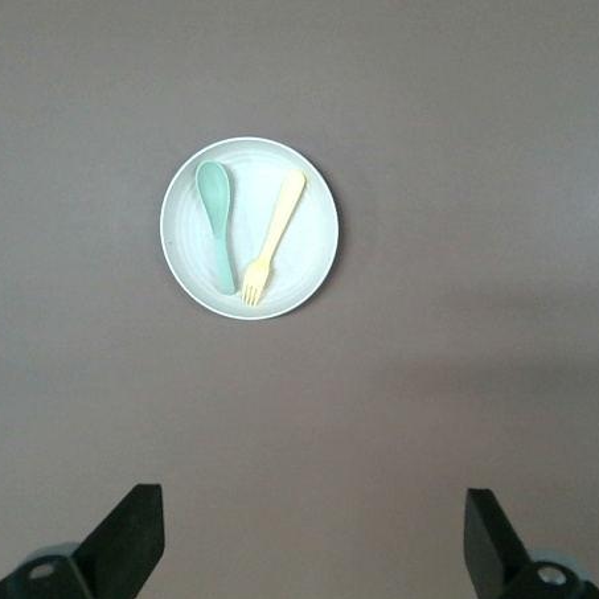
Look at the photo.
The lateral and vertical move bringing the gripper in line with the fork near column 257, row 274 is 94 millimeters to the left and 80 millimeters up.
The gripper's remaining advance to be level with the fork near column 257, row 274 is 427 millimeters.
